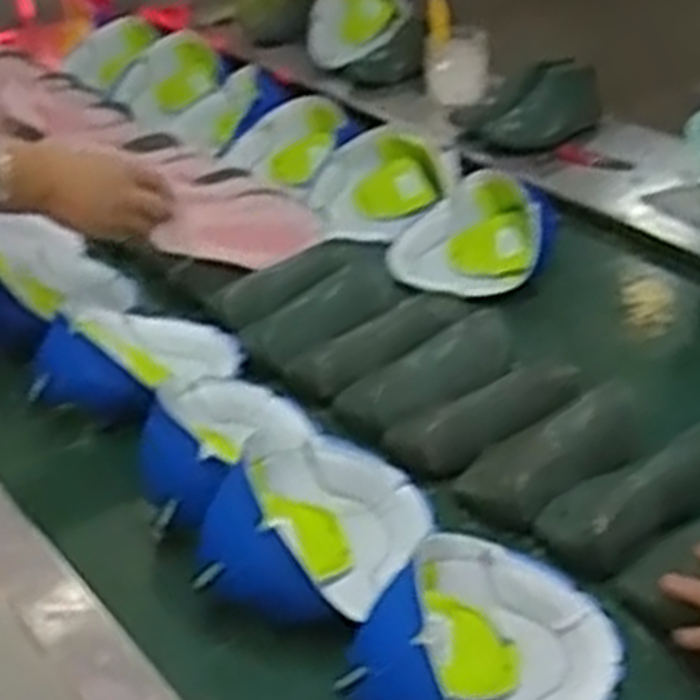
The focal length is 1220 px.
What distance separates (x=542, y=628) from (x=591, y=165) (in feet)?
3.056

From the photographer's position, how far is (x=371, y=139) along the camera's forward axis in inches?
59.69

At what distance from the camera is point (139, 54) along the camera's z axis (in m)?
1.887

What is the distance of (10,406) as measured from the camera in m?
1.151

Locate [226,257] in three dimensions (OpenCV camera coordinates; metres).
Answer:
(-0.130, -0.095, 1.324)

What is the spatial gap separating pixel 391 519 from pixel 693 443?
0.244 meters

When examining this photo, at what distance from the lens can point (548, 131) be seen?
1.678m

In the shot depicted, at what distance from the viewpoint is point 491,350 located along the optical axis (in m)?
1.122

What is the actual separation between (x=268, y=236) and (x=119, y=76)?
66.6 cm

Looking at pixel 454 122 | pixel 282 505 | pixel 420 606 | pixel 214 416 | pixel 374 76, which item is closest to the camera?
pixel 420 606

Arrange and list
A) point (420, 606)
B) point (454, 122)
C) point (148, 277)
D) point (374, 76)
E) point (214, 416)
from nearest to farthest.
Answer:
point (420, 606) → point (214, 416) → point (148, 277) → point (454, 122) → point (374, 76)

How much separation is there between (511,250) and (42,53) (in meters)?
1.154

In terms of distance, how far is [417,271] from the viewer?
137.5 centimetres

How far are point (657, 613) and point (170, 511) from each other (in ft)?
1.214

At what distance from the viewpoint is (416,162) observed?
1.499 m

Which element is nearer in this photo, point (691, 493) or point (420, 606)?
point (420, 606)

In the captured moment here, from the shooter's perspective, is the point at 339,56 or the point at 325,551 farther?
the point at 339,56

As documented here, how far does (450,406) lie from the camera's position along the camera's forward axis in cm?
102.7

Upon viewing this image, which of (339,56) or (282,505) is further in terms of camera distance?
(339,56)

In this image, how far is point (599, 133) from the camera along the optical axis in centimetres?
168.8

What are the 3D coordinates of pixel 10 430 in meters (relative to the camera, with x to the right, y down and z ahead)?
(-0.314, 0.075, 1.134)

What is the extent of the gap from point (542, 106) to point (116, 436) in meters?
0.850

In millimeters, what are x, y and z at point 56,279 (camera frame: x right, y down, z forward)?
(-317, -74, 1347)
